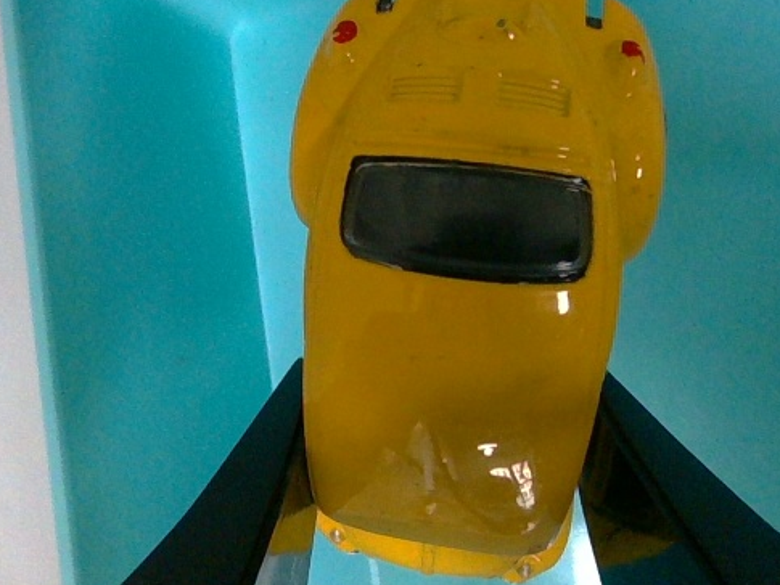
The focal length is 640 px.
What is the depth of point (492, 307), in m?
0.069
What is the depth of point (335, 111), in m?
0.077
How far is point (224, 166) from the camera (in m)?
0.236
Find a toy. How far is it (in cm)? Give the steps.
Location: (463, 285)
Edges: (306, 252), (621, 287)
Size in pixels = √((621 − 306)² + (287 − 252)²) = 317 px
True size ≈ 3.6 cm
Distance from the camera = focal length × true size ÷ size in pixels = 640 × 3.6 ÷ 317 = 7.3 cm
